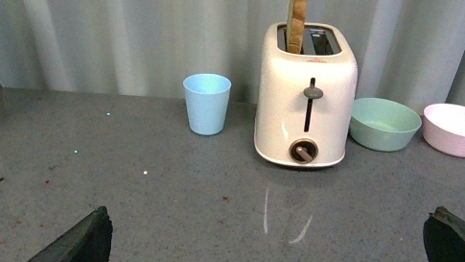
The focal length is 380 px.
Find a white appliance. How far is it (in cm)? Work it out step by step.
Pixel: (306, 89)
Edges: (259, 90), (353, 100)
Apparent size = √((353 - 259)² + (100 - 90)²) = 95 px
True size ≈ 12.5 cm
Distance from the camera = focal length · true size / apparent size = 380 · 12.5 / 95 = 50.0 cm
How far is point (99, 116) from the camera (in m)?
0.705
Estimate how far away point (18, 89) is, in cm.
79.9
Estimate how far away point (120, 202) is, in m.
0.496
